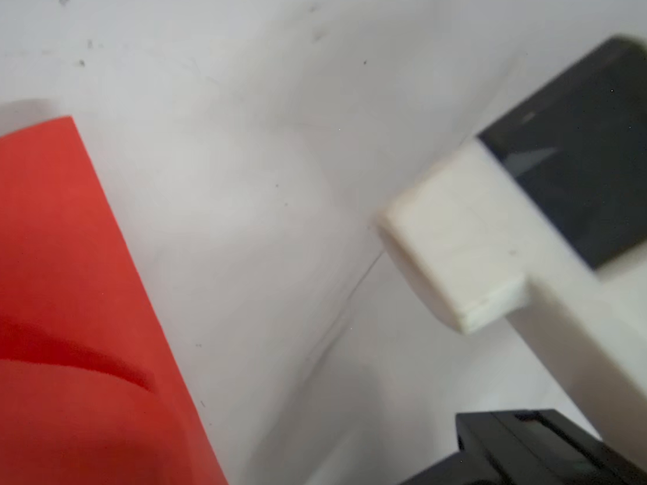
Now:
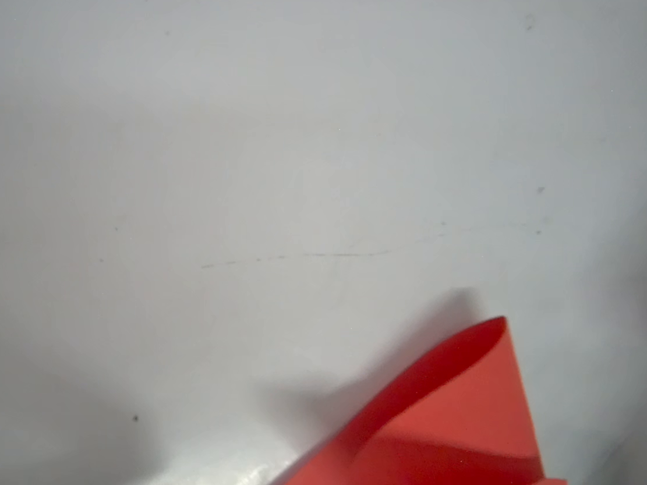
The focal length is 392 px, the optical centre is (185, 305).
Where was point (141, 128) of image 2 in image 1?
out of view
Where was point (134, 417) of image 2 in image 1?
out of view
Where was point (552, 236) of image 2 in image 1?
[101, 63]
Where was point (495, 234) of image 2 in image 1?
out of view
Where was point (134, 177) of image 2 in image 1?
out of view
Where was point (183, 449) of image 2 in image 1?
out of view
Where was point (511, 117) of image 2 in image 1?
out of view
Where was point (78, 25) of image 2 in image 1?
out of view
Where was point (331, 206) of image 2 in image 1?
out of view
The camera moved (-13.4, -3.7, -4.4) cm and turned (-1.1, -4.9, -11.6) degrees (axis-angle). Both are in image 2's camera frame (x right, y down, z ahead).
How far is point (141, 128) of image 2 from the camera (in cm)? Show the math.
In image 1: out of view, so can't triangulate
Depth ~ 9.6 cm
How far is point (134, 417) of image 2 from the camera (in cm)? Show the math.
In image 1: out of view, so can't triangulate
Depth ~ 10.6 cm
